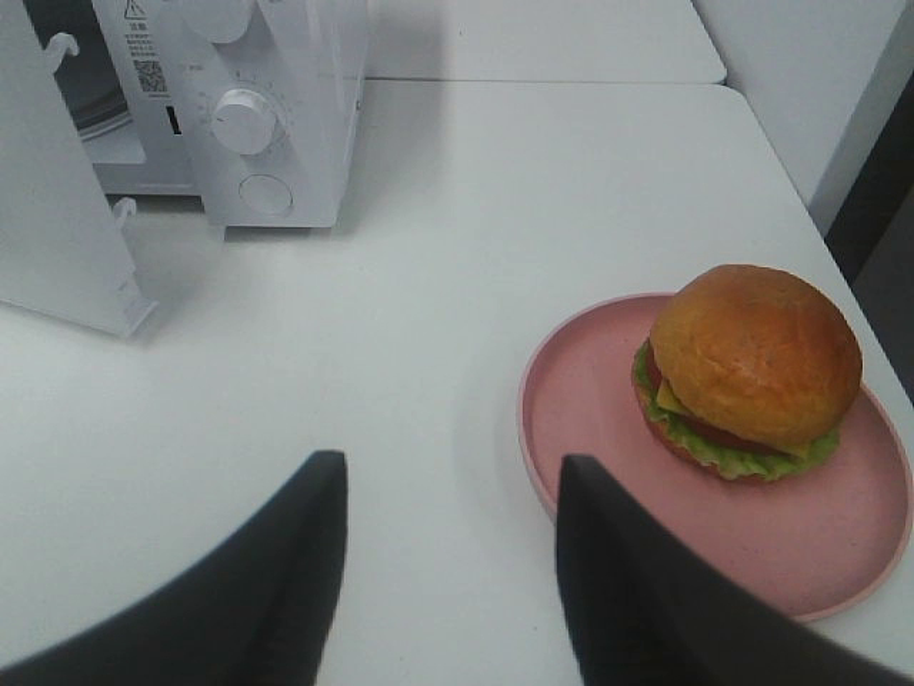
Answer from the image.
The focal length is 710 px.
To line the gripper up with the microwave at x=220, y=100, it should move 14 centimeters to the left and 4 centimeters up.
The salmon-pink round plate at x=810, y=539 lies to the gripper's right.
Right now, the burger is 26 centimeters from the gripper tips.
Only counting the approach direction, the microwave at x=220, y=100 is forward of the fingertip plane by 36 centimeters.
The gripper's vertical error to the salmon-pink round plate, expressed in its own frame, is 17 centimeters down.
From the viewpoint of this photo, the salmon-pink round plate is 37 centimeters away.
